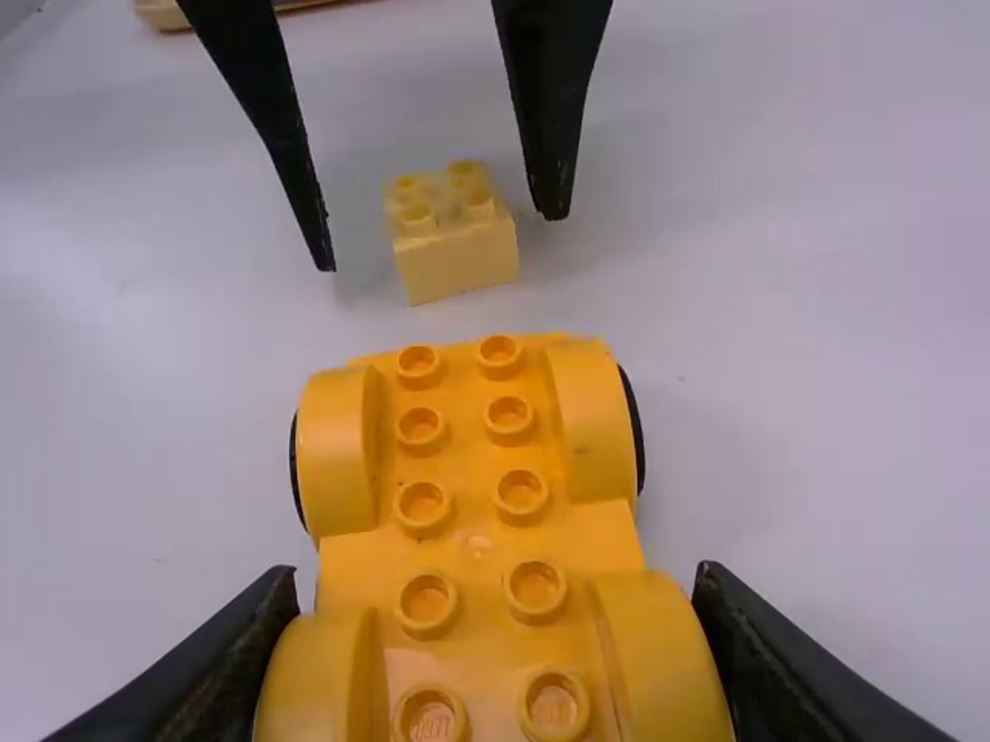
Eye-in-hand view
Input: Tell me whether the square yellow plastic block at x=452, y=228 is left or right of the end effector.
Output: left
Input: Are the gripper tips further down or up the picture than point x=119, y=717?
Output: up
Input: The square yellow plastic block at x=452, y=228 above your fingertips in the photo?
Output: yes
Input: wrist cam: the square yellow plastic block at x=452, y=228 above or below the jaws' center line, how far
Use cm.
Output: up by 3.9
